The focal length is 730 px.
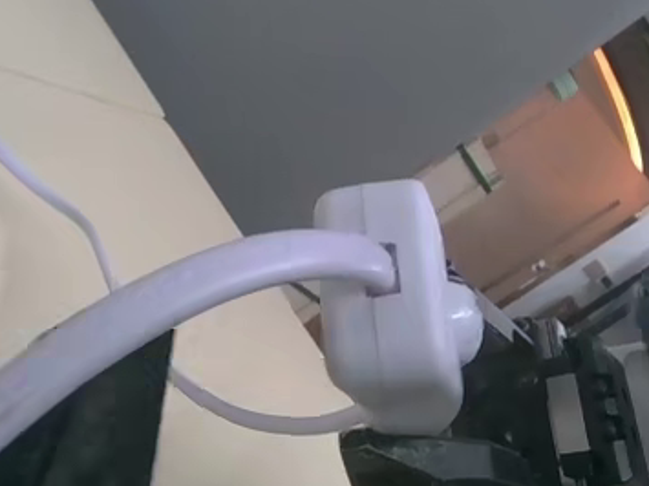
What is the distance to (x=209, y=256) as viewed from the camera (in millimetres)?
78

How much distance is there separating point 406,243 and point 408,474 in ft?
0.187

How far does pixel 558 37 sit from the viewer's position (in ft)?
2.897

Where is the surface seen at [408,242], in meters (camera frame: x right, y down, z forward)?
(0.011, 0.000, 0.097)

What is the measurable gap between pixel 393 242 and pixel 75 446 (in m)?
0.048

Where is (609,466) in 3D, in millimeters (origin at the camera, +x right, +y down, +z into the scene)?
(68, 54, 169)

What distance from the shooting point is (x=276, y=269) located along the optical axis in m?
0.080

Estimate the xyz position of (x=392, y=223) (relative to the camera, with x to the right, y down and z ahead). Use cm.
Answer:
(0.9, -0.3, 9.8)

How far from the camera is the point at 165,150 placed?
575mm

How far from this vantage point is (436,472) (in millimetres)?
133

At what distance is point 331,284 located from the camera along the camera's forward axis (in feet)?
0.317

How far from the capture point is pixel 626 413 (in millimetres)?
180

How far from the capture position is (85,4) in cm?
61.9

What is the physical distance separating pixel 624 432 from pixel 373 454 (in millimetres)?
81

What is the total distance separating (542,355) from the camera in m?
0.185
